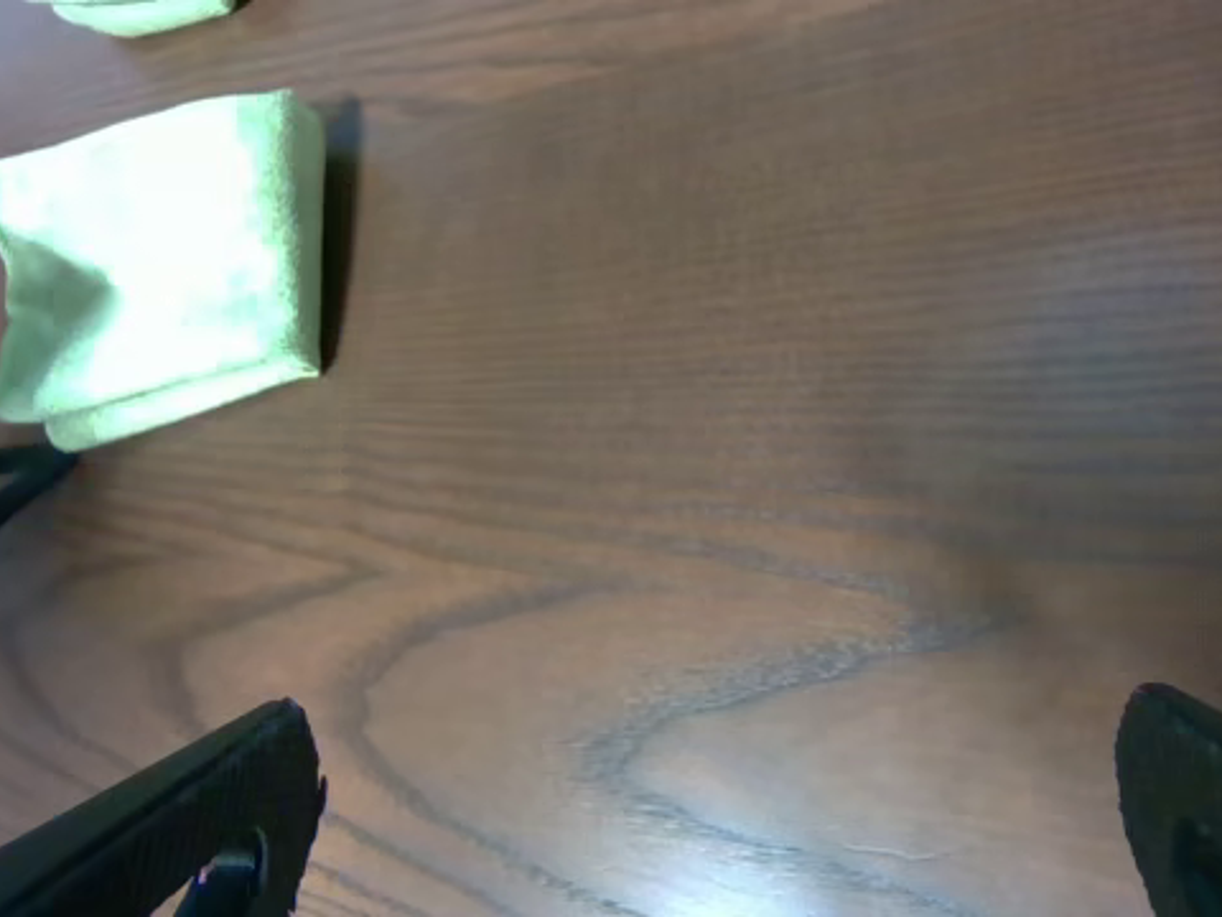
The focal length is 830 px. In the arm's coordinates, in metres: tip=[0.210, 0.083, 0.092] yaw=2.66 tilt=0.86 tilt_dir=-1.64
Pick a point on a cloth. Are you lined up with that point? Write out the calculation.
Cloth: at (154, 217)
Where the gripper would land if lowered vertically: (896, 753)
Offset right in the picture ≈ -0.261 m
Offset up in the picture ≈ 0.191 m
Picture right, in the arm's axes = (cos(yaw), sin(yaw)) = (cos(2.66), sin(2.66)) = (-0.886, 0.463)
Picture up, in the arm's axes = (-sin(yaw), cos(yaw)) = (-0.463, -0.886)
Move = offset right × picture right + offset up × picture up = -0.261 × (-0.886, 0.463) + 0.191 × (-0.463, -0.886) = (0.143, -0.290) m
New position = tip + move = (0.210, 0.083) + (0.143, -0.290) = (0.353, -0.207) m
Distance to move = √(0.143² + (-0.290)²) = 0.323 m
Lined up (within 0.02 m)? 0.323 ≥ 0.02, so no
